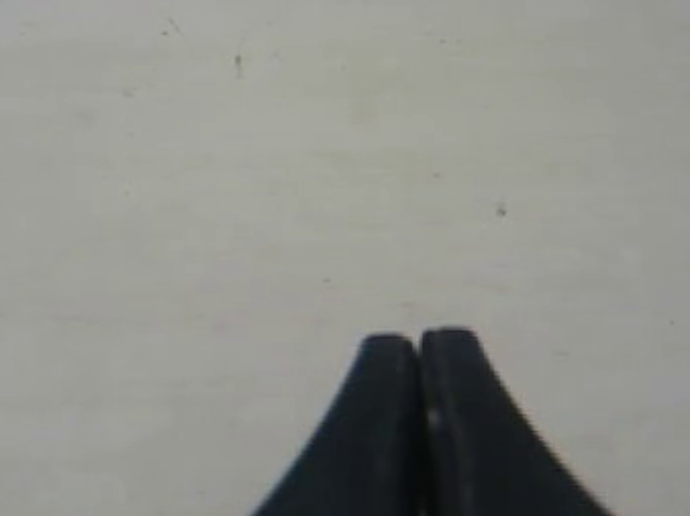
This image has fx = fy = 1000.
Please tell me the depth of the point at (635, 217) as seen from the camera. -> ~16.0 in
At what distance from the camera does the point at (139, 15) appear? -> ~22.7 in
Is the point at (262, 415) further away from the camera than the point at (137, 105)? True or false? -> false
Under 8 in from the camera, the point at (572, 502)? True or false? -> true
